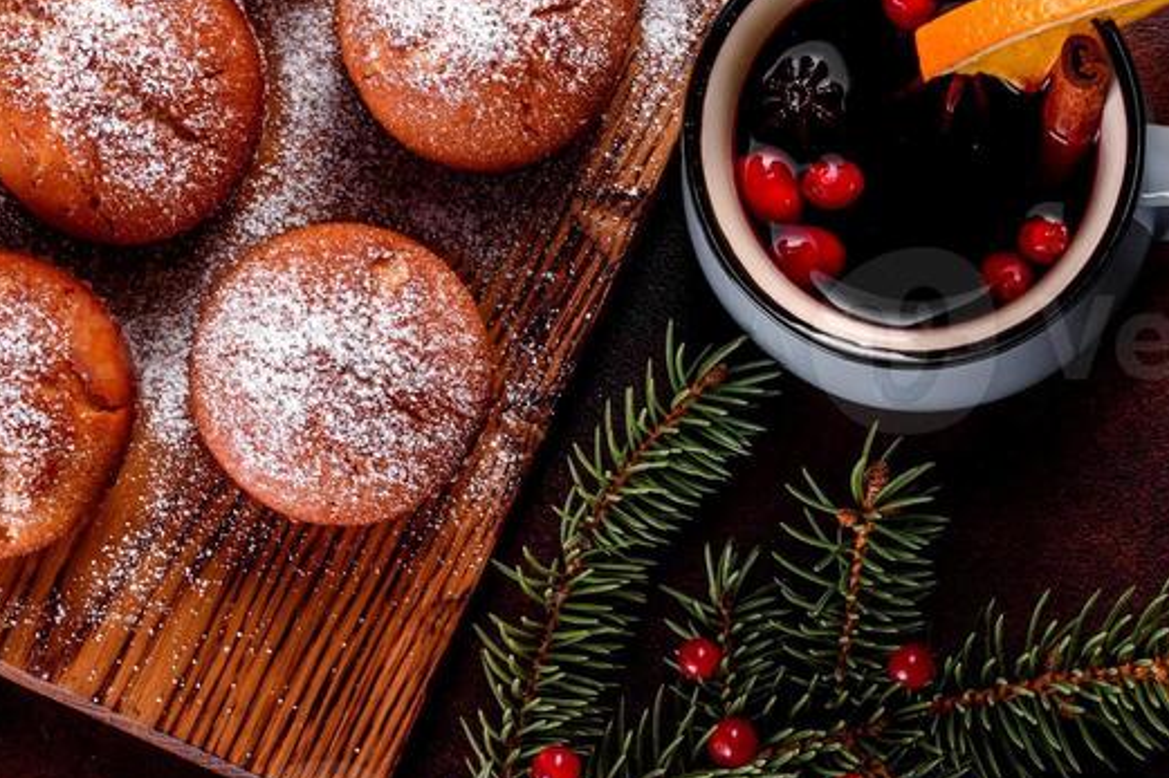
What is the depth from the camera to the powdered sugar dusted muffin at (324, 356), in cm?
92.5
